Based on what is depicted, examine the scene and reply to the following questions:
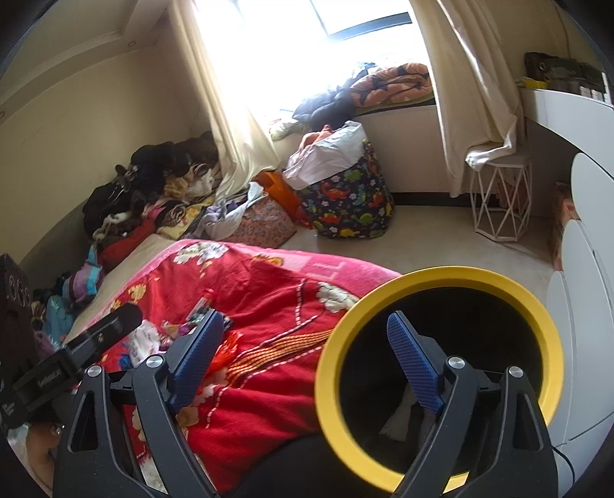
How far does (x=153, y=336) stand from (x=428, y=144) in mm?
1445

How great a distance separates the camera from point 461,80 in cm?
67.0

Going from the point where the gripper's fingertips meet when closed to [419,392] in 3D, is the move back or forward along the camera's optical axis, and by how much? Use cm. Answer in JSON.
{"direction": "back", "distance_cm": 5.6}

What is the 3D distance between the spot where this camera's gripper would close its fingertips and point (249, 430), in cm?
18.0

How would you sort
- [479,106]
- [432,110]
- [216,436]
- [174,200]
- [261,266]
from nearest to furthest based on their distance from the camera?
[216,436], [261,266], [479,106], [432,110], [174,200]

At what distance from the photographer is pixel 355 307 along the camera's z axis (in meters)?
0.277

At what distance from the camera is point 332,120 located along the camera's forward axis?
1.266 meters

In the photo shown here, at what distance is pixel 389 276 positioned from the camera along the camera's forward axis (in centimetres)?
39.8

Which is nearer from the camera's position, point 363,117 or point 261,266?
point 261,266

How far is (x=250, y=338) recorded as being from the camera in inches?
12.48

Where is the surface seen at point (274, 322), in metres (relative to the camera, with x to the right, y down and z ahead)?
(-0.045, 0.103, 0.331)

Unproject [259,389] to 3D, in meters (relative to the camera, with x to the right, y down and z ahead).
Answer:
(-0.054, 0.164, 0.241)

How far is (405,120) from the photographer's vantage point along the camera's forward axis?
3.606 ft

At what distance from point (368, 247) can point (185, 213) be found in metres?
1.339

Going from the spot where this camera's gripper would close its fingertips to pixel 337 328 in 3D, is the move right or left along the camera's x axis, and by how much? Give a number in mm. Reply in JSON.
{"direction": "right", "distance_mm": 36}

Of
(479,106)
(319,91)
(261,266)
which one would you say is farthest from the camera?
(319,91)

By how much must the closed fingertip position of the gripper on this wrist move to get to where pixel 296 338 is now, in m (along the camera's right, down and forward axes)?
(-0.013, 0.076, 0.162)

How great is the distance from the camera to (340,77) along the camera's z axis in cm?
132.4

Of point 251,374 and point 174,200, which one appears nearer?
point 251,374

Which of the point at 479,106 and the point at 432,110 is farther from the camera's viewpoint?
the point at 432,110

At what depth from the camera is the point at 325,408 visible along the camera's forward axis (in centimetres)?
18.3

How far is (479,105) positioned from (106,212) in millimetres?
2424

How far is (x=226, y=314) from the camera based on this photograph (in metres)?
0.391

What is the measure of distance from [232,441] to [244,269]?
322mm

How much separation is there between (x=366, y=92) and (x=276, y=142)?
82.3 centimetres

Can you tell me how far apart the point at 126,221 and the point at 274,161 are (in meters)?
1.234

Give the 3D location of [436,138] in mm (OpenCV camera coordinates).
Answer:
(729, -630, 1056)
